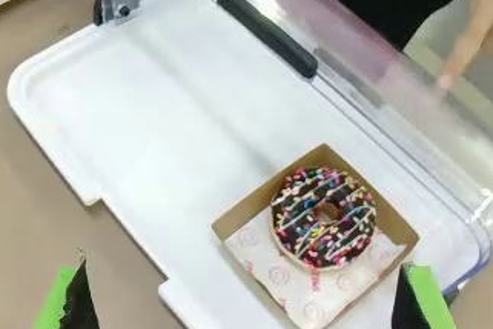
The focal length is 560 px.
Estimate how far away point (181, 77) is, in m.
0.59
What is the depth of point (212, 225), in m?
0.48
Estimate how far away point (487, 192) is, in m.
0.35
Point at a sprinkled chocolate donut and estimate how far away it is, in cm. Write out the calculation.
Pixel: (321, 208)
Edge pixels: (281, 189), (367, 246)
Size in the image = √((367 - 281)² + (246 - 189)²) = 103 px
Real size ≈ 9.2 cm
Depth = focal length · real size / size in the image = 560 · 9.2 / 103 = 50.0 cm
